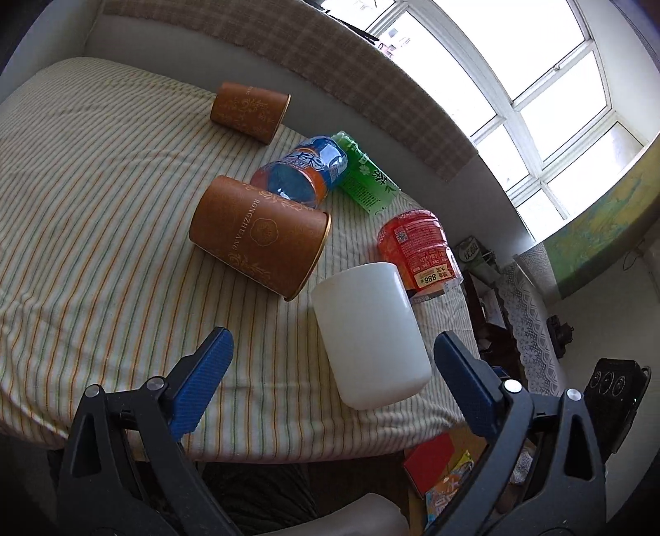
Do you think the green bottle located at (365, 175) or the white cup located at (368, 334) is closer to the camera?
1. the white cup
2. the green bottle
1
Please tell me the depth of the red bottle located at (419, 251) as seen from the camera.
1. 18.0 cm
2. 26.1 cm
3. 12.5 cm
2
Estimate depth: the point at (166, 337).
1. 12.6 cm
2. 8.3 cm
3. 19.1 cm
1
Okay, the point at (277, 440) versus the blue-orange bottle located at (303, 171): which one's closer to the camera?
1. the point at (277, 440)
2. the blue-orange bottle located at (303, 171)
1
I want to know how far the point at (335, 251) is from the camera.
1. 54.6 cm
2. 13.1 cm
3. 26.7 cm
3
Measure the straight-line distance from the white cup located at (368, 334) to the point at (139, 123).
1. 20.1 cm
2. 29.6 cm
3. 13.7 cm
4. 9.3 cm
2
